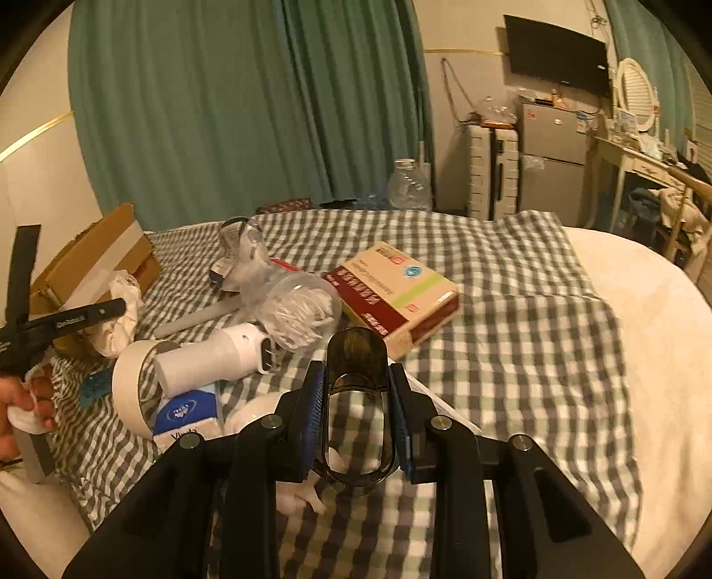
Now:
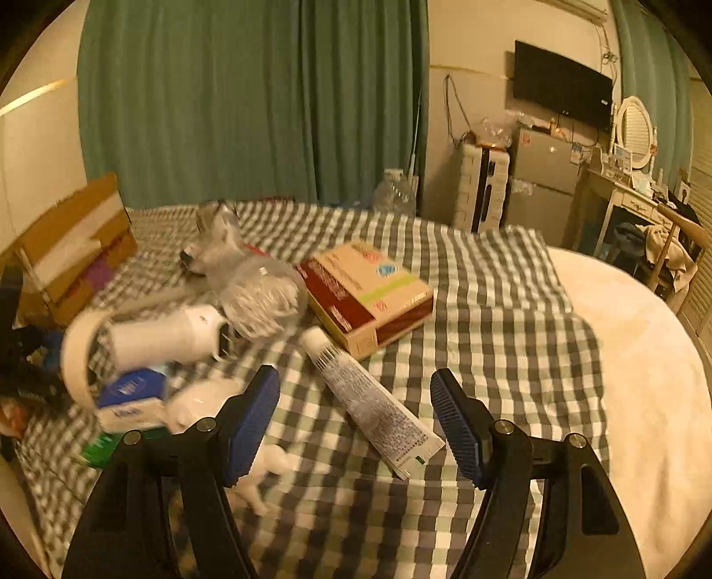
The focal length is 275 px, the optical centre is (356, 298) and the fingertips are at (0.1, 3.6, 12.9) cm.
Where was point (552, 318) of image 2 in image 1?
[573, 301]
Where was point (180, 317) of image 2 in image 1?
[222, 338]
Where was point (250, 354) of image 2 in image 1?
[292, 364]
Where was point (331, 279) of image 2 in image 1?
[361, 285]
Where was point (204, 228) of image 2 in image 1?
[228, 245]
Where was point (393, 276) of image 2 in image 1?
[420, 277]
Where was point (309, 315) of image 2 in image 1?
[344, 320]
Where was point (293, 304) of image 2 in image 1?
[328, 313]
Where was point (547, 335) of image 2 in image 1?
[569, 319]
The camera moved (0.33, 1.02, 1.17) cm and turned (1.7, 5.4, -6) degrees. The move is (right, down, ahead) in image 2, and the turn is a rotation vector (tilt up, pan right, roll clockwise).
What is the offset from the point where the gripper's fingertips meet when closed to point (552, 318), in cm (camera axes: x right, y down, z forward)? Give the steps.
Match in image 1: (573, 301)
Lens distortion: too large to triangulate
Depth ≈ 17.7 cm
Right of the camera ≈ 15.5 cm
Down from the camera ≈ 1.5 cm
From the fingertips = (right, down, depth) - fingertips = (15.5, 1.5, 17.7) - (0.1, 3.6, 12.9) = (15.4, -2.1, 4.8) cm
Would closing now pinch that exact spot? no
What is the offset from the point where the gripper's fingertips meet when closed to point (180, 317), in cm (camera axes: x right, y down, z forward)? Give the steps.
Match in image 1: (222, 338)
Lens distortion: large, but it has little effect on this depth
With the camera's turn undone = (222, 338) rotated by (-1.7, -5.4, 6) degrees = (183, 332)
Shift in y = 332 - 317 = 15 px
Pixels from centre = 332 - 298 = 34 px
Depth = (focal length · move down - pixels from centre · move ahead) / shift = (275 · 1.02 - 34 · 1.17) / 15 = (280.5 - 39.78) / 15 = 240.72 / 15 = 16.0 cm
Right of the camera ≈ -12.2 cm
Down from the camera ≈ 1.3 cm
From the fingertips = (right, down, depth) - fingertips = (-12.2, 1.3, 16.0) - (0.1, 3.6, 12.9) = (-12.3, -2.3, 3.1) cm
Would closing now pinch that exact spot? no
